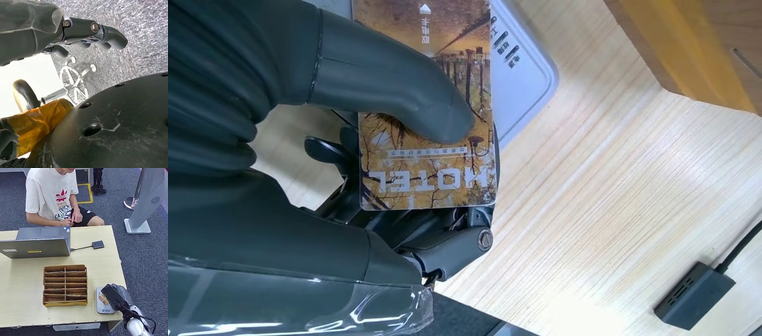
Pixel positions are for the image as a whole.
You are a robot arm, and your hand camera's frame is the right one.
**How far is pixel (x=262, y=149) from where the picture was taken? Round it.**
About 18 cm

**Determine whether pixel (x=677, y=311) is positioned at a distance of less than 50 cm from the camera. Return a boolean.**
True

**Estimate the distance from the camera to pixel (x=454, y=26). Round it.**
About 12 cm

